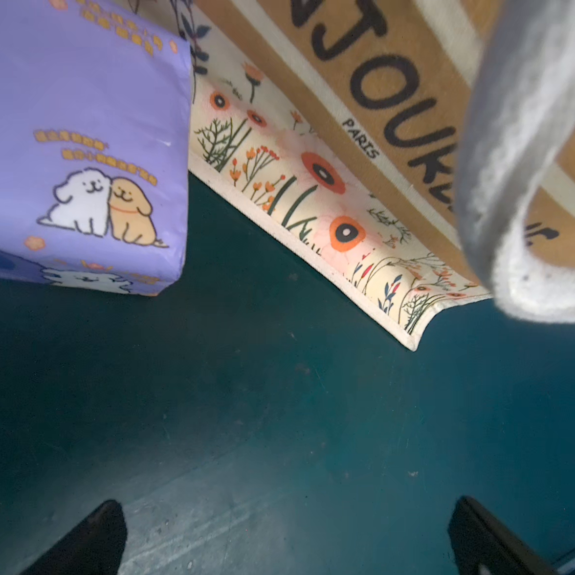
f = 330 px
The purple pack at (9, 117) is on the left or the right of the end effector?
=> left
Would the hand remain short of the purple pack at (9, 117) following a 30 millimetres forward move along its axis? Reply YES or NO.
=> YES
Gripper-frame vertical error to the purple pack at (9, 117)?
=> up: 90 millimetres
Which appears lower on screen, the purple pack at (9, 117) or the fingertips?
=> the fingertips
